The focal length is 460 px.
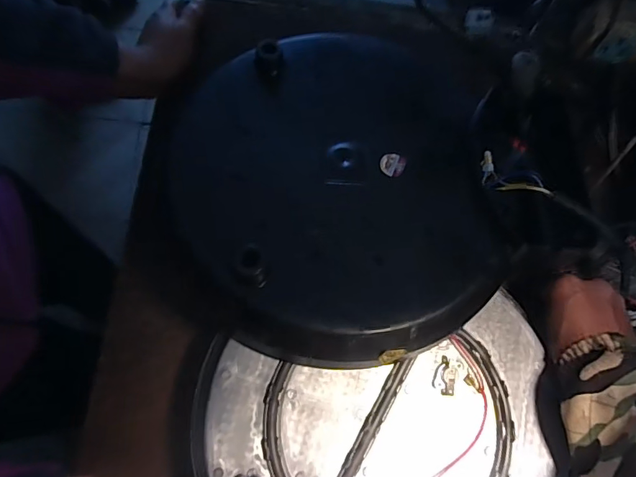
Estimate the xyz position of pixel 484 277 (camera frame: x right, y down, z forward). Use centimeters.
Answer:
(13.4, 3.2, 37.3)

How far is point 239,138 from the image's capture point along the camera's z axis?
402 millimetres

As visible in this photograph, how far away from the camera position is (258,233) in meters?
0.368

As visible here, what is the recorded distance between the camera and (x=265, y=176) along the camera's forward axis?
15.38 inches

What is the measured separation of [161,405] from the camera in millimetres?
461

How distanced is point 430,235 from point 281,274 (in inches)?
5.02

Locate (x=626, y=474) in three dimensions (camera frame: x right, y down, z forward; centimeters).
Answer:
(20.5, 15.6, 30.5)

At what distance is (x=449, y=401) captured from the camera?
398 millimetres

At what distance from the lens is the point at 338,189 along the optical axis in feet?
1.297

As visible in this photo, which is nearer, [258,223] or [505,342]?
[258,223]

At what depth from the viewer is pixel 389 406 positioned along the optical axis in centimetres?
38.7

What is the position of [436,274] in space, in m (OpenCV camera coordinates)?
(0.095, 0.029, 0.369)

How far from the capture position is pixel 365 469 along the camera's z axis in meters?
0.378

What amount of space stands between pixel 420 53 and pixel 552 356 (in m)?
0.321

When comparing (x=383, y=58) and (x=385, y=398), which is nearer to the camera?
(x=385, y=398)

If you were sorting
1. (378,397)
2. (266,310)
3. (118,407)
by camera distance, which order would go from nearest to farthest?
(266,310) → (378,397) → (118,407)

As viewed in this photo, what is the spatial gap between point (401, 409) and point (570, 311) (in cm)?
16.5

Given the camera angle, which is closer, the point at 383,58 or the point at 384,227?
the point at 384,227

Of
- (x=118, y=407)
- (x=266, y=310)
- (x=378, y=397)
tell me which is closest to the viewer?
(x=266, y=310)

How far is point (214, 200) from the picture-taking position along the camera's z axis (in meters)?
0.364

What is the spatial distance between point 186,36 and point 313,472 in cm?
45.5

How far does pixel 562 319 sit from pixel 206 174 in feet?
1.056

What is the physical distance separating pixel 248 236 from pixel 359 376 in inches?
6.06
